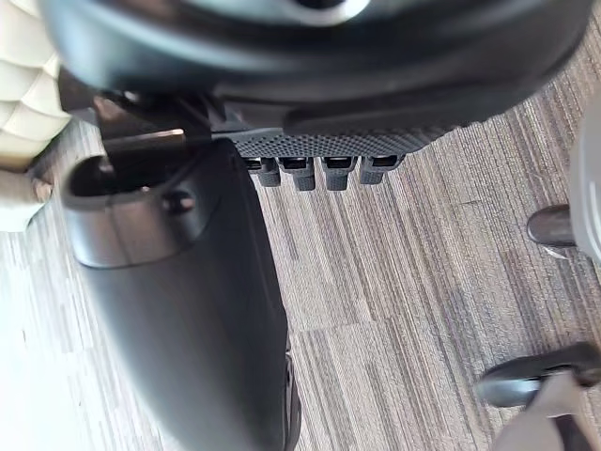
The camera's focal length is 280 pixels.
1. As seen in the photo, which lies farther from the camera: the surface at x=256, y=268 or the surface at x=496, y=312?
surface at x=496, y=312
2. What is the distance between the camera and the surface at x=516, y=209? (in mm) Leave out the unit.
494
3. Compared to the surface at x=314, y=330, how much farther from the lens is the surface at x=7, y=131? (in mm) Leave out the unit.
474
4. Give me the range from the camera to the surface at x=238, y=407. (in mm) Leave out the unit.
68
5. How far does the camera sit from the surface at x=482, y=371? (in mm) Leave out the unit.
529
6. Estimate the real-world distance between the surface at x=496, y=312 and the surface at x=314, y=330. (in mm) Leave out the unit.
372
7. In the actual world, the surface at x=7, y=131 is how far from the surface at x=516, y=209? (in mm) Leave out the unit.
1769
